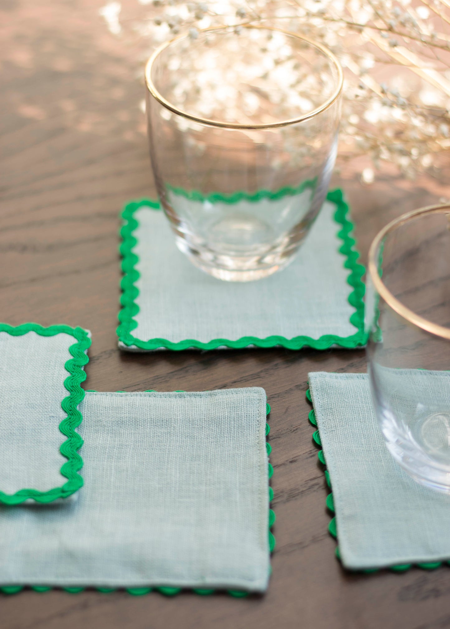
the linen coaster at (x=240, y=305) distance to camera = 38.8 centimetres
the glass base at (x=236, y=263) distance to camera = 39.6 centimetres
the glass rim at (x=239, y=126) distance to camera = 33.9 centimetres
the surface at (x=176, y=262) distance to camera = 40.9 centimetres
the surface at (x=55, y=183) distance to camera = 44.4 centimetres
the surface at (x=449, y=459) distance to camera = 32.7 centimetres
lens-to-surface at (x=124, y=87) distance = 51.6 centimetres
